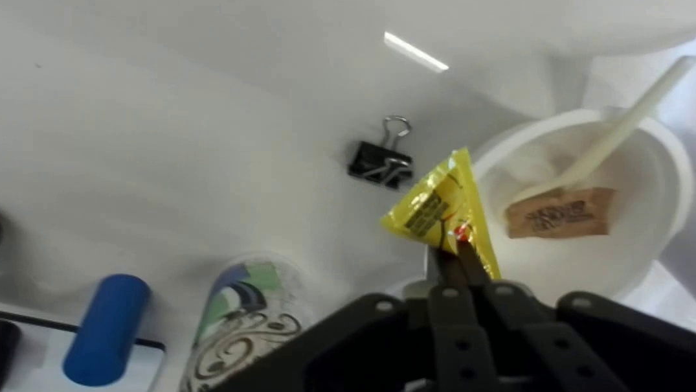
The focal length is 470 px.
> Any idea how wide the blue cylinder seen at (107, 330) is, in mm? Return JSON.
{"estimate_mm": 29}
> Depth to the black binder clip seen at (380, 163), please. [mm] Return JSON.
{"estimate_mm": 270}
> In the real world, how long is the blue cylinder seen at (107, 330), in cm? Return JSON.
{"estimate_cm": 6.7}
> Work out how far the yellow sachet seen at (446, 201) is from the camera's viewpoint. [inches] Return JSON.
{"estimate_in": 6.1}
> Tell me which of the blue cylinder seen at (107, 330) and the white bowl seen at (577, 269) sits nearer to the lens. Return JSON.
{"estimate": "blue cylinder"}
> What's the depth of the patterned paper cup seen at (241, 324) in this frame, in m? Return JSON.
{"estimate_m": 0.237}
